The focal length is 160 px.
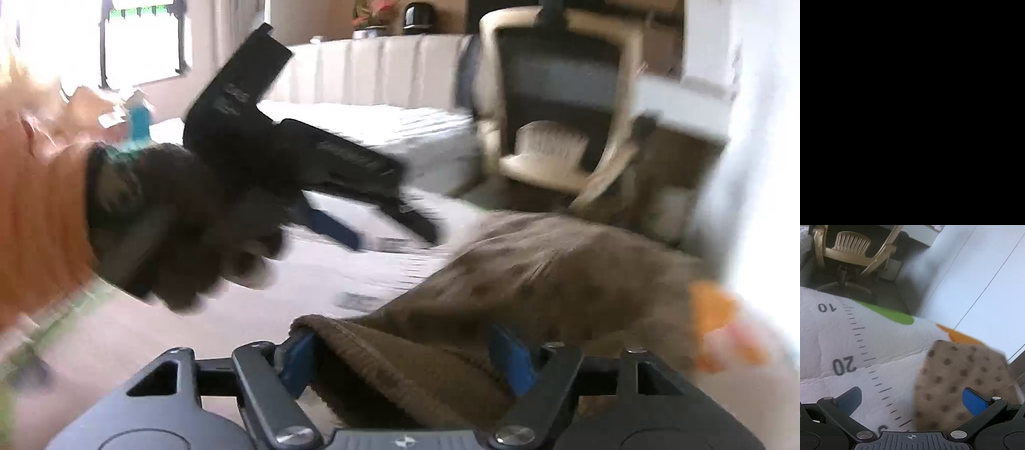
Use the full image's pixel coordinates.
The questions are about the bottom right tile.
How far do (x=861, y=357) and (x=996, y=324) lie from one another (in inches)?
29.21

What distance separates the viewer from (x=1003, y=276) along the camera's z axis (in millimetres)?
709

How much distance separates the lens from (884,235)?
77.4cm

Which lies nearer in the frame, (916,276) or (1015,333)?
(1015,333)

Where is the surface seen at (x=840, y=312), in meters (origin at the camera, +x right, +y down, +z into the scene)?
(-0.107, -0.040, 0.219)

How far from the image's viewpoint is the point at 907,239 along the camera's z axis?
0.884 meters

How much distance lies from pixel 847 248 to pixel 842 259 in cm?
7.1

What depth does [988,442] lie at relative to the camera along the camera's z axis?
4.9 centimetres

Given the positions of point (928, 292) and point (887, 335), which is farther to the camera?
point (928, 292)

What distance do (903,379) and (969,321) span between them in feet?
2.577

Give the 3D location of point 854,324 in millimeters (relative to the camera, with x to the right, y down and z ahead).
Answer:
(-84, -21, 220)

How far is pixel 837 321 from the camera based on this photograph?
0.206m

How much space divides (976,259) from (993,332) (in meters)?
0.493

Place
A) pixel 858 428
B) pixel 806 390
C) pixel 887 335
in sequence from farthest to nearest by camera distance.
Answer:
pixel 887 335 → pixel 806 390 → pixel 858 428

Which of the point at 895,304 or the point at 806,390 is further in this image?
the point at 895,304

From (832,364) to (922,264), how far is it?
1437mm

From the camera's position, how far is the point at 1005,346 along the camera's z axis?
26.78 inches

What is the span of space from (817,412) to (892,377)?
13.4 cm

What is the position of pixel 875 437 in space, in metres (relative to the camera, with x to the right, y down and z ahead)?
(-0.016, 0.043, 0.057)

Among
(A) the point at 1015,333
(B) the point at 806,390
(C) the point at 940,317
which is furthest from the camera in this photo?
(C) the point at 940,317

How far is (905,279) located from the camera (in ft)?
5.396

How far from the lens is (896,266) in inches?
67.30

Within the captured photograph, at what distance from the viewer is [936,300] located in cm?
118.5
